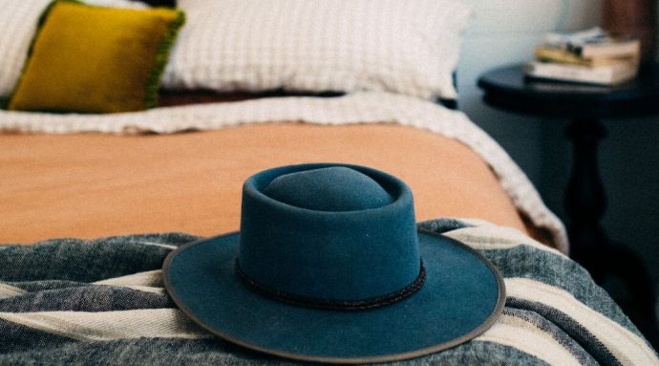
Looking at this photo, what's the depth of the hat crown at (329,231) (m)?
Answer:
1.12 m
How about the hat crown at (329,231), does it exceed 0.1 m across? (Y/N)
Answer:
Y
If you measured the table pedestal with a tape, what would you get along its longest side (m)?
Answer:
0.42 m
From where this photo was taken, how far away is the leather hat band (m)?
Answer:
1.13 m
